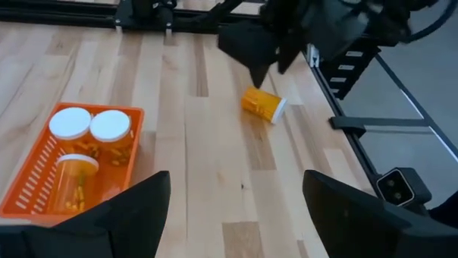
fingertip distance (the pill bottle at x=74, y=189) ... 0.248 meters
measured fingertip distance to the white cap at x=69, y=122 ... 0.255 meters
fingertip-to-orange basket at x=26, y=200 distance ... 0.256 meters
